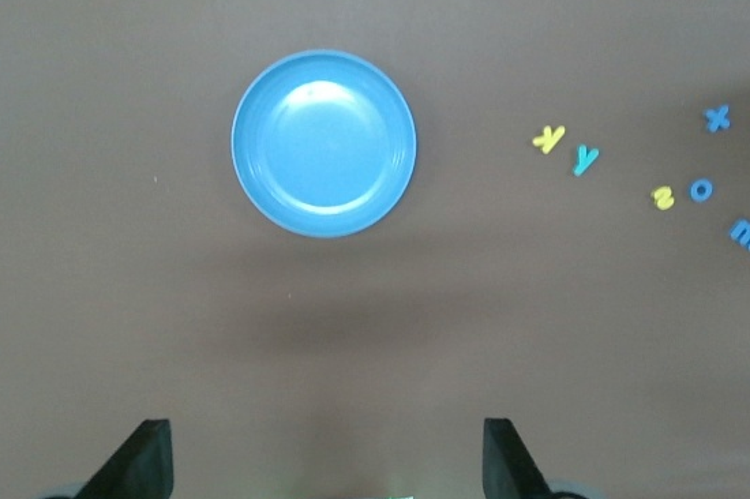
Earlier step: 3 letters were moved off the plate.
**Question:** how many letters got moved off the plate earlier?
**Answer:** 3 letters were moved off the plate.

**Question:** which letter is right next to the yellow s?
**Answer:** The blue o is right next to it.

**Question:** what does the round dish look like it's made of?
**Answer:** Shiny plastic, by the look of it

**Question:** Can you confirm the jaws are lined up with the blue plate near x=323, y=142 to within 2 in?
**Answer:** No.

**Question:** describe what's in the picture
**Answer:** A blue plate and several small colored letters lie on a plain grey-brown surface, with two dark gripper fingers at the bottom edge.

